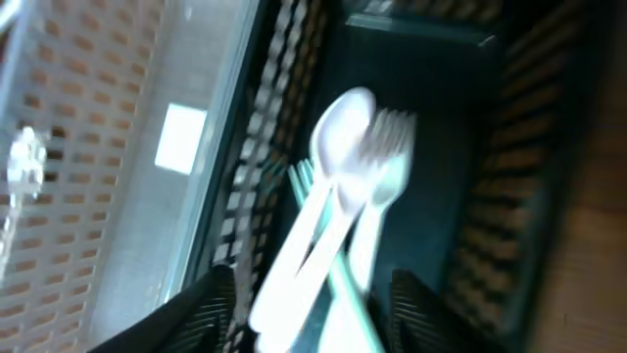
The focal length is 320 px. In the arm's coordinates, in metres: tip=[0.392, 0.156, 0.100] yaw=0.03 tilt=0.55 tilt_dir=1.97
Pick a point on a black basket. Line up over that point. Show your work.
Black basket: at (470, 147)
Where the gripper would land: (346, 246)
Gap right in the picture ≈ 0.072 m
Gap up in the picture ≈ 0.058 m
Picture right, in the arm's axes = (cos(yaw), sin(yaw)) = (cos(0.03), sin(0.03)) = (1.000, 0.030)
Picture up, in the arm's axes = (-sin(yaw), cos(yaw)) = (-0.030, 1.000)
Move = gap right × picture right + gap up × picture up = 0.072 × (1.000, 0.030) + 0.058 × (-0.030, 1.000) = (0.070, 0.060) m
New position = tip + move = (0.392, 0.156) + (0.070, 0.060) = (0.462, 0.216) m
Length of the move = √(0.070² + 0.060²) = 0.092 m
Lined up already (within 0.02 m)? 0.092 ≥ 0.02, so no
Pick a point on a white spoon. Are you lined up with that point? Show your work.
White spoon: at (337, 137)
Where the gripper would land: (346, 246)
Gap right in the picture ≈ -0.004 m
Gap up in the picture ≈ 0.064 m
Picture right, in the arm's axes = (cos(yaw), sin(yaw)) = (cos(0.03), sin(0.03)) = (1.000, 0.030)
Picture up, in the arm's axes = (-sin(yaw), cos(yaw)) = (-0.030, 1.000)
Move = gap right × picture right + gap up × picture up = -0.004 × (1.000, 0.030) + 0.064 × (-0.030, 1.000) = (-0.006, 0.064) m
New position = tip + move = (0.392, 0.156) + (-0.006, 0.064) = (0.386, 0.220) m
Length of the move = √((-0.006)² + 0.064²) = 0.064 m
Lined up (within 0.02 m)? 0.064 ≥ 0.02, so no
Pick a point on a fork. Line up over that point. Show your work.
Fork: at (389, 147)
Where the gripper would land: (346, 246)
Gap right in the picture ≈ 0.026 m
Gap up in the picture ≈ 0.058 m
Picture right, in the arm's axes = (cos(yaw), sin(yaw)) = (cos(0.03), sin(0.03)) = (1.000, 0.030)
Picture up, in the arm's axes = (-sin(yaw), cos(yaw)) = (-0.030, 1.000)
Move = gap right × picture right + gap up × picture up = 0.026 × (1.000, 0.030) + 0.058 × (-0.030, 1.000) = (0.024, 0.059) m
New position = tip + move = (0.392, 0.156) + (0.024, 0.059) = (0.416, 0.215) m
Length of the move = √(0.024² + 0.059²) = 0.064 m
Lined up already (within 0.02 m)? 0.064 ≥ 0.02, so no
